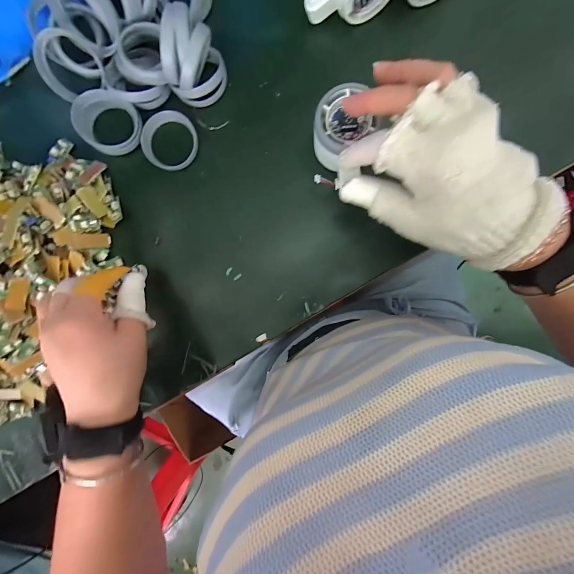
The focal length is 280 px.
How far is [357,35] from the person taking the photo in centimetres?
30.0

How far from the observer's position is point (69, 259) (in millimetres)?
299

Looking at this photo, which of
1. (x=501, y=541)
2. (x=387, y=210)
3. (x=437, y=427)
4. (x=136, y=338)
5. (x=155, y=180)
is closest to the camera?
(x=501, y=541)

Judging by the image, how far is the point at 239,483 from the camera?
0.608ft

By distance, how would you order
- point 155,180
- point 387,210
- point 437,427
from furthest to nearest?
point 155,180 > point 387,210 > point 437,427

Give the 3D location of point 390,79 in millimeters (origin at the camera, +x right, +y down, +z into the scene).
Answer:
(75, -150, 202)

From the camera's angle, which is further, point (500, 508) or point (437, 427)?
point (437, 427)

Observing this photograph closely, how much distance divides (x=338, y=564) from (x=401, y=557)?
0.102 feet

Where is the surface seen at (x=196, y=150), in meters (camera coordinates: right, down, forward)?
(-0.098, -0.149, 0.303)

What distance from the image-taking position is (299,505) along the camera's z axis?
159mm

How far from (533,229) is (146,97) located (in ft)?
1.197

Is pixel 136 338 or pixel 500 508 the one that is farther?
pixel 136 338

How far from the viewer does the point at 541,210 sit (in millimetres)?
176

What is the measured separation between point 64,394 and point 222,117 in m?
0.300

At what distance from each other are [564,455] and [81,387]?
0.298 m

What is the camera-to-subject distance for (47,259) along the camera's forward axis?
296 mm

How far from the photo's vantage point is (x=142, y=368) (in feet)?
0.788

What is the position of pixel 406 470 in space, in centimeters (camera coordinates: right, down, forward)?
(6.6, 10.0, 15.3)

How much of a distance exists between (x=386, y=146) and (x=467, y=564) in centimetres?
21.8

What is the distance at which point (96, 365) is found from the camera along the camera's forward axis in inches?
8.44

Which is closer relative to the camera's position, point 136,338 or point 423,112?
point 423,112

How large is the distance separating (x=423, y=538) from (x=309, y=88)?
1.224 ft

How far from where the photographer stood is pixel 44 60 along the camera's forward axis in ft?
0.925
